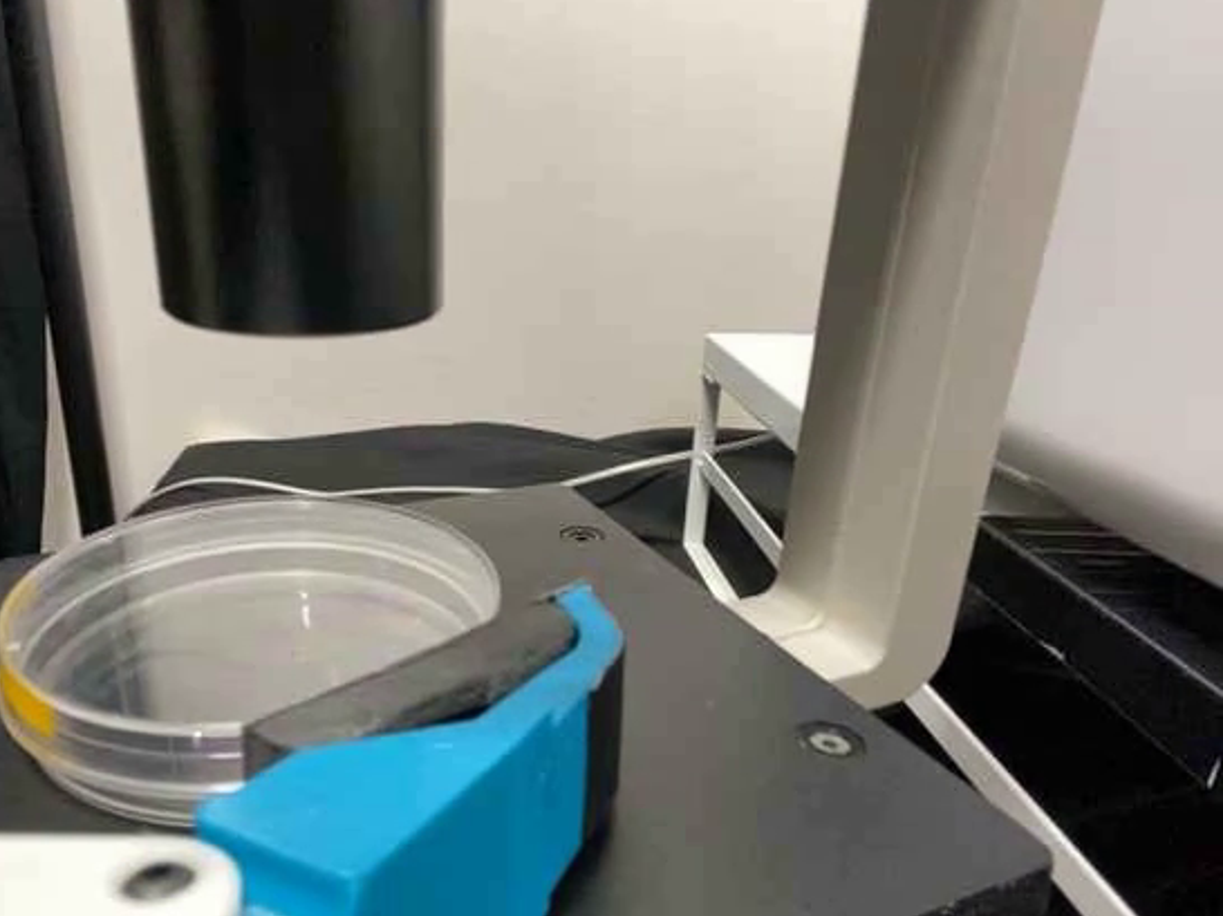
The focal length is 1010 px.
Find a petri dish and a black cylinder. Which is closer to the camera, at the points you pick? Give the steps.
Petri dish: pixel (251, 623), depth ≈ 20.1 cm
Black cylinder: pixel (287, 153), depth ≈ 13.8 cm
Depths: 13.8 < 20.1
Closer: black cylinder
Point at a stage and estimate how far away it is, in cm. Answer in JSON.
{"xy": [778, 811], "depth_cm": 16.8}
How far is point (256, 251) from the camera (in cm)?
14.3
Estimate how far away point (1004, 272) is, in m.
0.197
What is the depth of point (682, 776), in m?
0.175
